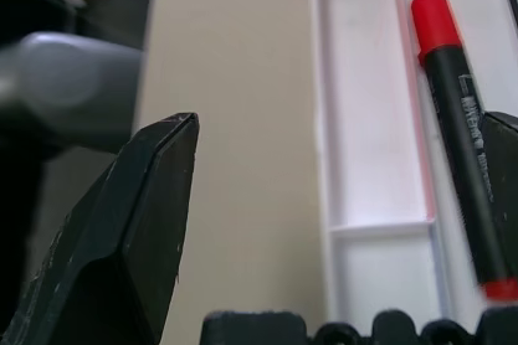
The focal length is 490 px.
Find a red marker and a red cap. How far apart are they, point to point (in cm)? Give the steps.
Red marker: pixel (441, 56), depth ≈ 18.9 cm
Red cap: pixel (436, 29), depth ≈ 19.6 cm
Gap in the image plane ≈ 1.2 cm
Depth gap = 19.6 - 18.9 = 0.7 cm
Total distance = √(gap in the image plane² + depth gap²) = √(1.2² + 0.7²) = 1.4 cm
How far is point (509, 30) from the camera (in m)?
0.202
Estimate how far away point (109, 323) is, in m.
0.080
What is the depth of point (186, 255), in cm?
18.7
